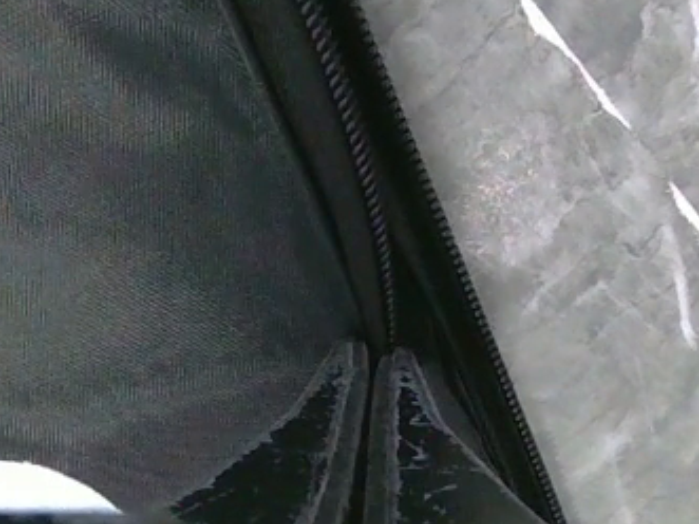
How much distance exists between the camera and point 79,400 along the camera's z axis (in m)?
0.154

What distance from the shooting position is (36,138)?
0.440ft

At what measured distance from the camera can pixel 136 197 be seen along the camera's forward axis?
0.139 meters

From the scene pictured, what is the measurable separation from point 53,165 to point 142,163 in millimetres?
13

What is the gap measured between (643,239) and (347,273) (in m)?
0.048

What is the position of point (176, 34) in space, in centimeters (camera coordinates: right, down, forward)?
(-2.4, -3.1, 12.8)

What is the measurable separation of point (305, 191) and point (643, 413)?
0.241ft

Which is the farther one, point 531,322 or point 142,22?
point 531,322

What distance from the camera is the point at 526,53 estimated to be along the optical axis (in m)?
0.131

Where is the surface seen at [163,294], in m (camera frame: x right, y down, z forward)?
(-0.029, 0.005, 0.146)

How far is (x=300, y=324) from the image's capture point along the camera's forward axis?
150 mm

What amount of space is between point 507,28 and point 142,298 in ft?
0.229

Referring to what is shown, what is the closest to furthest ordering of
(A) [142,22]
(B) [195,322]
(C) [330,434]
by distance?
(C) [330,434]
(A) [142,22]
(B) [195,322]

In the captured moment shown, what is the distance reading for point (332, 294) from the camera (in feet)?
0.484

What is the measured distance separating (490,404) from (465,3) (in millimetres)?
68

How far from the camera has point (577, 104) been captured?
0.443 ft

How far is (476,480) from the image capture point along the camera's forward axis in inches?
3.51

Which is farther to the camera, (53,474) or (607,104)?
(53,474)

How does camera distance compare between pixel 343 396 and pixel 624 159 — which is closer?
pixel 343 396

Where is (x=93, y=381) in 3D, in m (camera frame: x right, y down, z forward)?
(-0.042, 0.020, 0.153)

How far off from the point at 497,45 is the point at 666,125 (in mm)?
30

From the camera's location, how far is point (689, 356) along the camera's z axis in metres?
0.155

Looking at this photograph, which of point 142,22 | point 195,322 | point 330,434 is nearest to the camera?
point 330,434
